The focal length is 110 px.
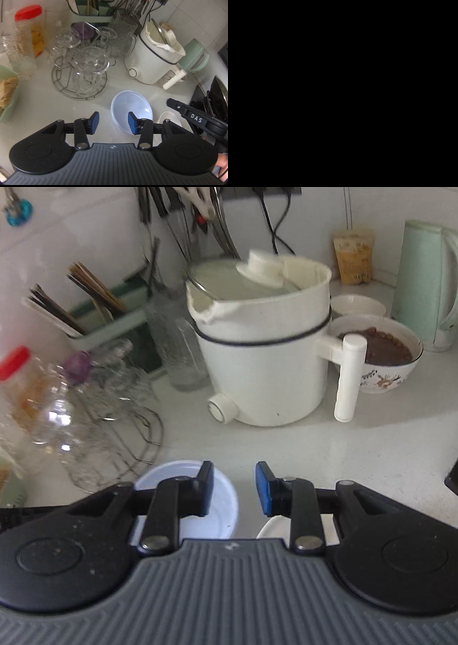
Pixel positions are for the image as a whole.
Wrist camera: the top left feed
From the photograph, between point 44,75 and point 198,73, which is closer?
point 44,75

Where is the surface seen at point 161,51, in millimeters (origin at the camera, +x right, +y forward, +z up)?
(135, 268, 107)

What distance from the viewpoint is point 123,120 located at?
0.918 feet

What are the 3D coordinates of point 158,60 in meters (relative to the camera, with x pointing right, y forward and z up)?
(0.134, 0.290, 0.088)

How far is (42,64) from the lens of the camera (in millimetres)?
276

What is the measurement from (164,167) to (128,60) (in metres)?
0.369

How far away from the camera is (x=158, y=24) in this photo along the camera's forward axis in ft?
0.843

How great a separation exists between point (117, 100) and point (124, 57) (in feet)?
0.771

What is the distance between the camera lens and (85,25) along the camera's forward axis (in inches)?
8.73

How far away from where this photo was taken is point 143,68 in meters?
0.337

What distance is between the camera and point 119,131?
0.265 meters

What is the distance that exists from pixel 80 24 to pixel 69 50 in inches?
3.04

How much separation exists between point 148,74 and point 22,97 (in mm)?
393

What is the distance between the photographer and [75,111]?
0.818 ft

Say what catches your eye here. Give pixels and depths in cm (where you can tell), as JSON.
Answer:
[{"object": "wire glass rack", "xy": [79, 97]}, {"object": "white dish", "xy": [170, 115], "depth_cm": 30.5}, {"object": "pale blue bowl", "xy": [131, 109]}]

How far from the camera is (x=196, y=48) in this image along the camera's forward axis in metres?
0.436

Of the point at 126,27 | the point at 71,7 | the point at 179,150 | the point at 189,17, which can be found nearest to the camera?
the point at 179,150

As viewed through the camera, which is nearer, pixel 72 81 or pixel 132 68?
pixel 72 81
